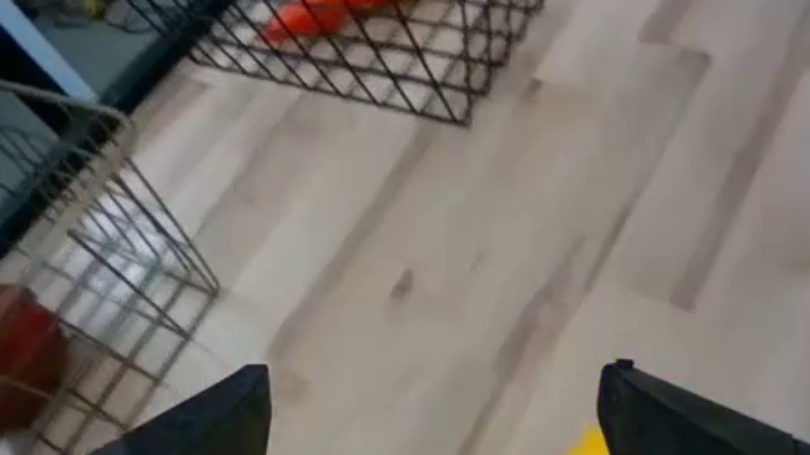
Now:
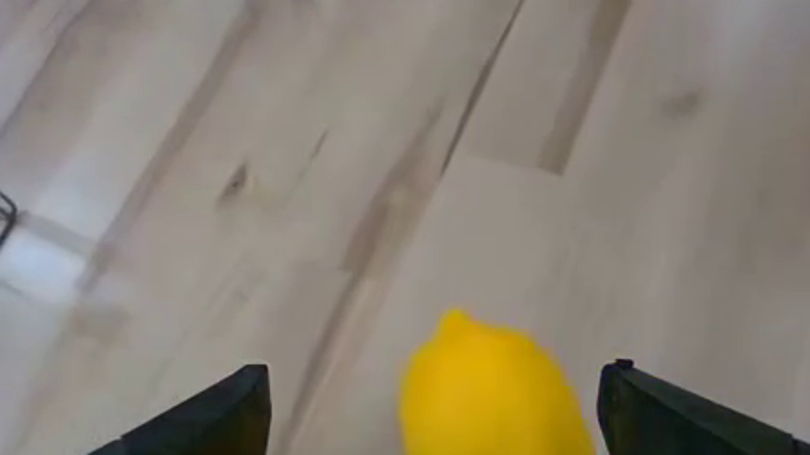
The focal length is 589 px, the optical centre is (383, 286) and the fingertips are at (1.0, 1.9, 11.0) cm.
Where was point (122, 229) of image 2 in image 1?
[304, 315]
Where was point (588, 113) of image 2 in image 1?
[716, 259]
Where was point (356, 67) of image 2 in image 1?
[510, 198]
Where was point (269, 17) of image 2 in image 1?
[437, 145]
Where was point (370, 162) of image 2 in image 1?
[520, 281]
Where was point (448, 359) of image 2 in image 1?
out of view
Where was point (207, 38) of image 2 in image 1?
[383, 158]
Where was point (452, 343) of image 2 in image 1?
[598, 454]
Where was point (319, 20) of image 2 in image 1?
[480, 153]
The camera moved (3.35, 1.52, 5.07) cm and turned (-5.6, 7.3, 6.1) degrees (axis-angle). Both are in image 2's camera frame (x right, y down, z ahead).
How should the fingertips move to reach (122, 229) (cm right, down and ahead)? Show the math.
In image 1: (304, 315)
Lens distortion: small
Corrected for the turn = (304, 315) rotated by (5.6, -7.3, -6.1) degrees = (227, 270)
Shift in x = 227 - 122 = 105 px
Pixels from centre = 227 - 383 = -156 px
Depth = (focal length × move right - pixels from centre × move ahead) / shift = (589 × 3.35 - (-156) × 5.07) / 105 = (1973.15 - (-790.92)) / 105 = 2764.07 / 105 = 26.3 cm
Right of the camera ≈ -11.8 cm
Down from the camera ≈ -2.6 cm
From the fingertips = (right, down, depth) - fingertips = (-11.8, -2.6, 26.3) - (1.0, 1.9, 11.0) = (-12.8, -4.5, 15.3) cm
Is that point where the fingertips would close? no
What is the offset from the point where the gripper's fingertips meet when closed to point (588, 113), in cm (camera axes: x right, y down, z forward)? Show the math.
In image 1: (716, 259)
Lens distortion: small
Corrected for the turn = (716, 259) rotated by (5.6, -7.3, -6.1) degrees = (619, 174)
Shift in y = 174 - 113 = 61 px
Pixels from centre = 174 - 286 = -112 px
Depth = (focal length × move down - pixels from centre × move ahead) / shift = (589 × 1.52 - (-112) × 5.07) / 61 = (895.28 - (-567.84)) / 61 = 1463.12 / 61 = 24.0 cm
Right of the camera = (x - centre x) × depth / focal length = (588 - 383) × 24.0 / 589 = 8.4 cm
Down from the camera = (y - centre y) × depth / focal length = (113 - 286) × 24.0 / 589 = -7.0 cm
From the fingertips = (right, down, depth) - fingertips = (8.4, -7.0, 24.0) - (1.0, 1.9, 11.0) = (7.4, -8.9, 13.0) cm
Is that point where the fingertips would close? no
